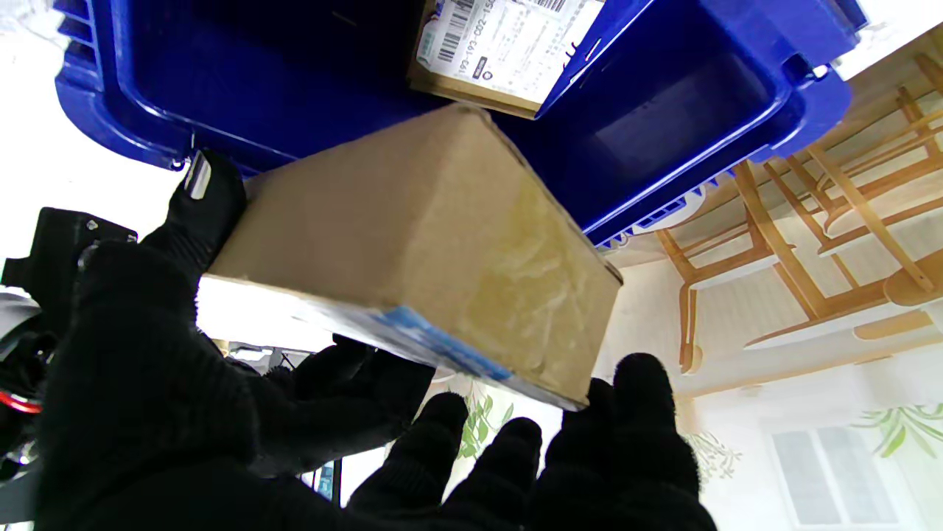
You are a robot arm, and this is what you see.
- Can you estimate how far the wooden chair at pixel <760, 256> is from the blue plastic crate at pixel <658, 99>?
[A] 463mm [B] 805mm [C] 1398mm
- A
